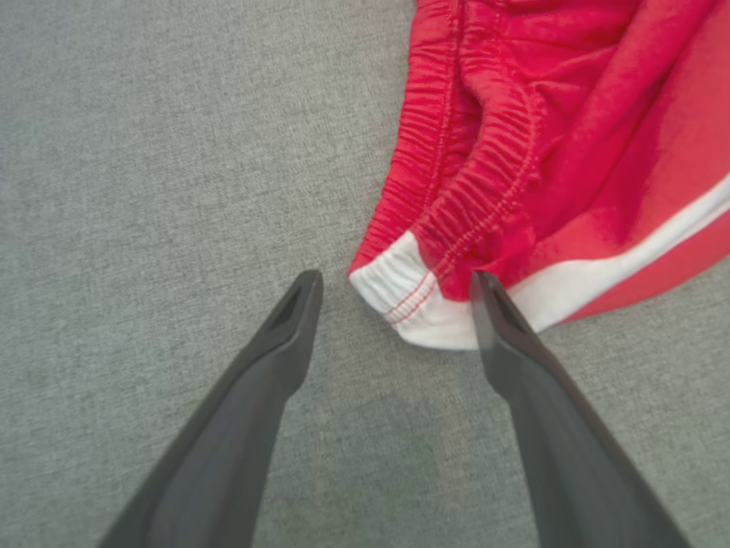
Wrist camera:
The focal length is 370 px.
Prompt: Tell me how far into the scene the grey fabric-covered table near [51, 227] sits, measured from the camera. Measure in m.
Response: 0.138 m

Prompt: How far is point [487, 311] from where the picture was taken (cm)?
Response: 8.5 cm

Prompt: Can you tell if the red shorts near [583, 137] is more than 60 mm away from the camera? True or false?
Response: true

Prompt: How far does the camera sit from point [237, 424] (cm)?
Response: 6.9 cm

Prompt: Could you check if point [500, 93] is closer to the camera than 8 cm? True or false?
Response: false

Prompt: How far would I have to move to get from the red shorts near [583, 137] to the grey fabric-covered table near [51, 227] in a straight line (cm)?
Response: 18.3 cm

